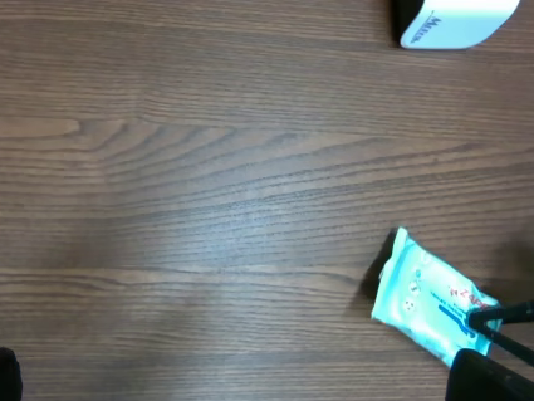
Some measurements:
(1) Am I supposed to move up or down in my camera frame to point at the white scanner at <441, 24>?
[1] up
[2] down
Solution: 1
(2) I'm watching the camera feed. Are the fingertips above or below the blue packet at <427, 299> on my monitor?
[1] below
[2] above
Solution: 1
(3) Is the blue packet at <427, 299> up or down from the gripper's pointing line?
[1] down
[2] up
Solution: 1
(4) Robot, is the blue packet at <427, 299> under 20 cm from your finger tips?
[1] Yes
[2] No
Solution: 2
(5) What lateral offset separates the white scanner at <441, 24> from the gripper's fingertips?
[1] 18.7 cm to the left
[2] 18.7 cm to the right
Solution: 2
